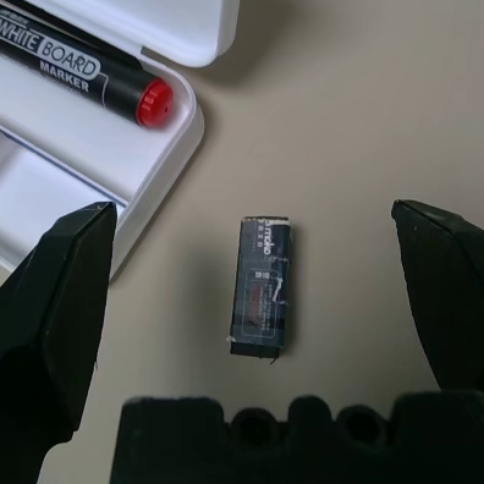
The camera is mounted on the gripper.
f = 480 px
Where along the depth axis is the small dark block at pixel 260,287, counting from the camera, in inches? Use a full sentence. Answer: From the lens, the small dark block at pixel 260,287 is about 5.7 in away.
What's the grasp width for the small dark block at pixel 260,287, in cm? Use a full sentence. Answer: Edge to edge, the small dark block at pixel 260,287 spans 1.6 cm.
